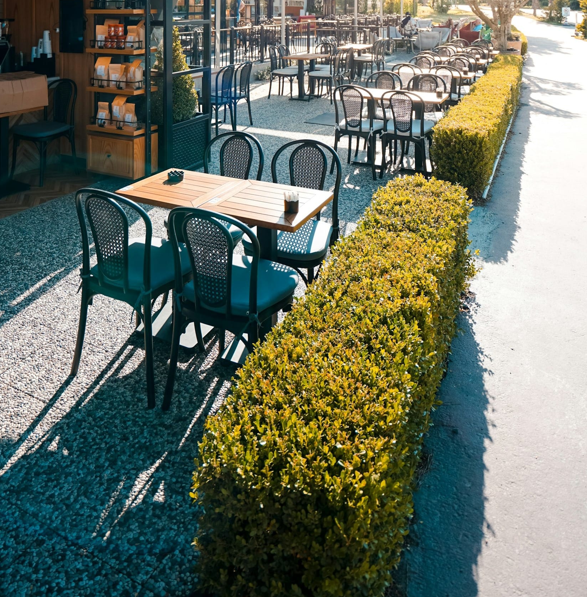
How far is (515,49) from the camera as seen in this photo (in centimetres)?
2066

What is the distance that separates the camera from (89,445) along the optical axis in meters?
3.40

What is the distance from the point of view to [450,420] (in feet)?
12.2

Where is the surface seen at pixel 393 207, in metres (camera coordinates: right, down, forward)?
(0.70, -0.64, 4.57)

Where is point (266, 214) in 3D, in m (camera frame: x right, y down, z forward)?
(-0.17, -0.53, 4.08)

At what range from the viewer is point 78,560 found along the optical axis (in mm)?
2701

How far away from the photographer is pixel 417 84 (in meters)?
10.2

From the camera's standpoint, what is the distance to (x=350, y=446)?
7.35ft

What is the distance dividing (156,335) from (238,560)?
96.5 inches

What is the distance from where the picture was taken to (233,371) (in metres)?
4.11

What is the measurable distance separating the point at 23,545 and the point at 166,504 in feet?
1.98

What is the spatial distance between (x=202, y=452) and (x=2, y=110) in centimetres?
571

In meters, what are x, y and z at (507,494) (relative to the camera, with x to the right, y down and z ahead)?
(1.02, 0.94, 3.16)

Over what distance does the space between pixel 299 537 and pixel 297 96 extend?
13.2 metres

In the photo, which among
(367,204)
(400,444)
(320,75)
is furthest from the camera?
(320,75)

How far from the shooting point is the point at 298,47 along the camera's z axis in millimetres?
21430

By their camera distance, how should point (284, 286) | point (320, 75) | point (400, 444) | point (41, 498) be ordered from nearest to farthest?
point (400, 444) < point (41, 498) < point (284, 286) < point (320, 75)

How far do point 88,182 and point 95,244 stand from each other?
14.2 feet

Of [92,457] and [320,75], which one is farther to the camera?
[320,75]

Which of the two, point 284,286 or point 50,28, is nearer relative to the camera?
point 284,286

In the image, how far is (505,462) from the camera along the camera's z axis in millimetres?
3388

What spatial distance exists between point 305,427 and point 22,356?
2.55 meters

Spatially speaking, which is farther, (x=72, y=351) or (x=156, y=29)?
(x=156, y=29)
